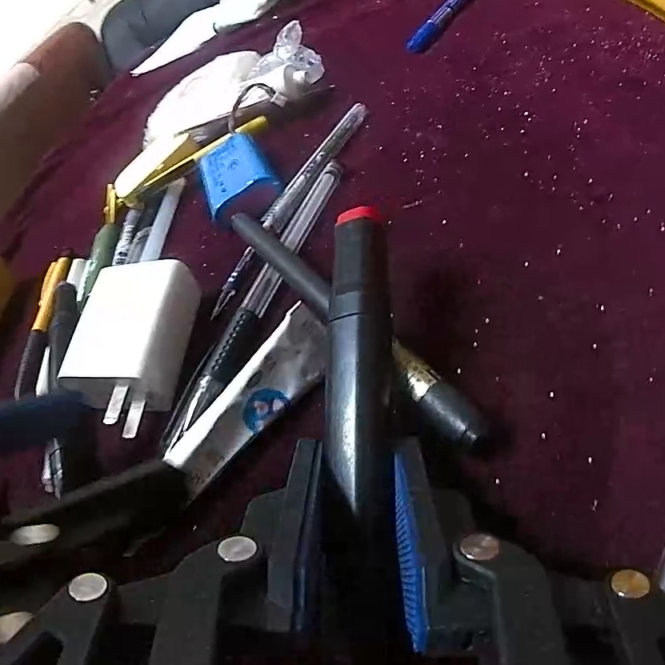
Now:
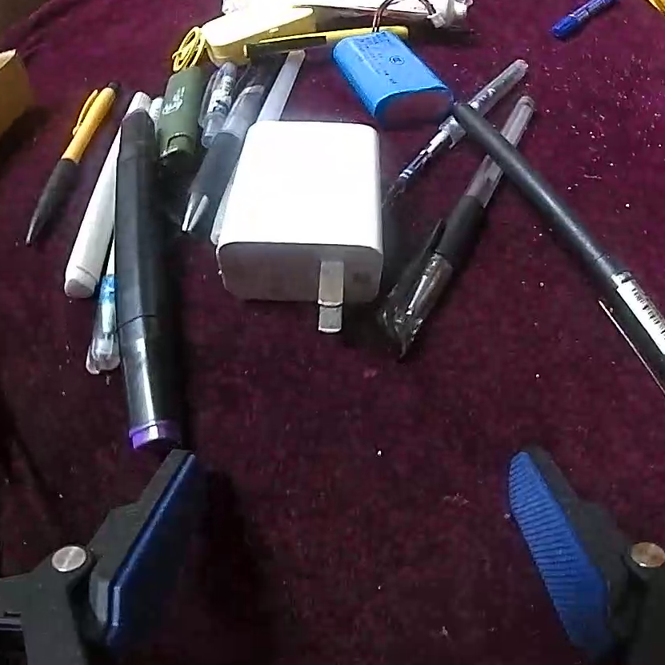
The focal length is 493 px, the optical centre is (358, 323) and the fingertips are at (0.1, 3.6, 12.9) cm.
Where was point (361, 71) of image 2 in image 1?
[206, 189]
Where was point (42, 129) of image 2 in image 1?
[30, 300]
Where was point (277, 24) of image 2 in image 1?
[161, 160]
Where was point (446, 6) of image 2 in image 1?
[284, 81]
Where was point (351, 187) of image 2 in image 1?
[139, 323]
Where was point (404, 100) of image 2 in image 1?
[233, 204]
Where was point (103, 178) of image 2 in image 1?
[49, 346]
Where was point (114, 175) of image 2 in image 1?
[50, 343]
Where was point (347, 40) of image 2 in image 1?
[204, 157]
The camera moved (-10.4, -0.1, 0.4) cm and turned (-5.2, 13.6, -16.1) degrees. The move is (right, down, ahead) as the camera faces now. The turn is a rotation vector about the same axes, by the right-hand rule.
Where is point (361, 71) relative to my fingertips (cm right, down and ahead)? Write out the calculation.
Same point in image 1: (206, 189)
Lens distortion: large, but it has little effect on this depth
With the camera's turn undone = (206, 189) rotated by (5.2, -13.6, 16.1) degrees = (117, 63)
Disparity in x = 117 - 361 = -244 px
Pixels from centre = 117 - 358 = -241 px
Depth = (focal length · move right - pixels from centre · move ahead) / disparity = (493 · (-10.4) - (-241) · 0.4) / (-244) = (-5127.2 - (-96.4)) / (-244) = -5030.8 / (-244) = 20.6 cm
Right of the camera ≈ 0.1 cm
Down from the camera ≈ -11.6 cm
Offset = (right, down, depth) - fingertips = (0.1, -11.6, 20.6) - (0.1, 3.6, 12.9) = (0.0, -15.2, 7.7) cm
Between the fingers? no
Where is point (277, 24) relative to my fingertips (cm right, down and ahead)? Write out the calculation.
Same point in image 1: (161, 160)
Lens distortion: large, but it has little effect on this depth
With the camera's turn undone = (161, 160) rotated by (5.2, -13.6, 16.1) degrees = (70, 9)
Disparity in x = 70 - 277 = -207 px
Pixels from centre = 70 - 358 = -288 px
Depth = (focal length · move right - pixels from centre · move ahead) / disparity = (493 · (-10.4) - (-288) · 0.4) / (-207) = (-5127.2 - (-115.2)) / (-207) = -5012 / (-207) = 24.2 cm
Right of the camera ≈ -4.7 cm
Down from the camera ≈ -17.1 cm
Offset = (right, down, depth) - fingertips = (-4.7, -17.1, 24.2) - (0.1, 3.6, 12.9) = (-4.8, -20.7, 11.3) cm
Between the fingers? no
